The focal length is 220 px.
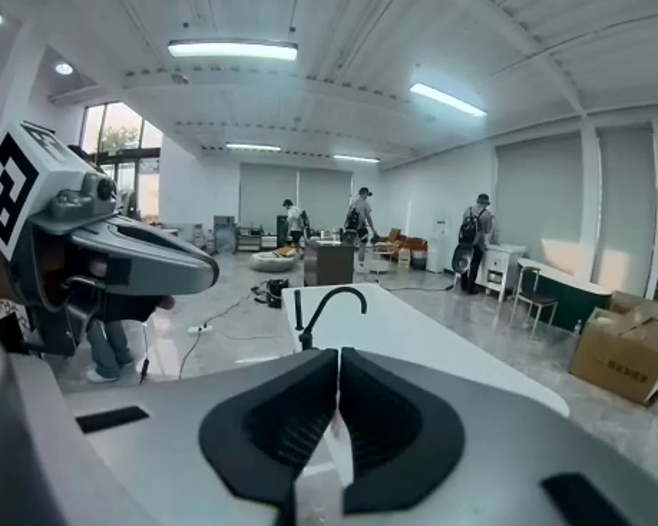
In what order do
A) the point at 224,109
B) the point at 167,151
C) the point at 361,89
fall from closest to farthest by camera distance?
the point at 361,89 < the point at 224,109 < the point at 167,151

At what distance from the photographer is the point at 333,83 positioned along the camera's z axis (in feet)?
7.949

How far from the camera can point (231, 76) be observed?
84.77 inches

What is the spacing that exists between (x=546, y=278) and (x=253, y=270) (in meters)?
4.740

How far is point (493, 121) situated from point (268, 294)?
14.932 feet

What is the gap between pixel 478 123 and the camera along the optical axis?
291.6 cm

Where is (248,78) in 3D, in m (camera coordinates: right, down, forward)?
(-1.108, -2.394, 2.207)

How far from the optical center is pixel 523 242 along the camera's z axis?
9.001 ft

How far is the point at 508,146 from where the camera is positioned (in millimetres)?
2747

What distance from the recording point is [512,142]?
258.1 centimetres

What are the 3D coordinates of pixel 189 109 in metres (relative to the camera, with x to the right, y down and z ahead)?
(-2.543, -2.661, 2.990)

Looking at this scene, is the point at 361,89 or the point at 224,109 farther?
the point at 224,109

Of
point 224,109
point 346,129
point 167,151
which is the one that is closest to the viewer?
point 224,109

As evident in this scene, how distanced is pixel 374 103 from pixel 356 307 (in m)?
2.867

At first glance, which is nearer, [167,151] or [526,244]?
[526,244]

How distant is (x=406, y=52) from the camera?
1.611 meters

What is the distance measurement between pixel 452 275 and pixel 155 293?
15.872 ft

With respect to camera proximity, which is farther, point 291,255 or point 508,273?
point 291,255

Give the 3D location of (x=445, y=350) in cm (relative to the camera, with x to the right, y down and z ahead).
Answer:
(57.1, 44.8, 96.6)

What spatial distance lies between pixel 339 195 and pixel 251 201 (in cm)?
249.5

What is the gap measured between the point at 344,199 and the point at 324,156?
1.356m

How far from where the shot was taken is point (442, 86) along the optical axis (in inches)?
83.09

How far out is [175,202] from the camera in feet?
17.879
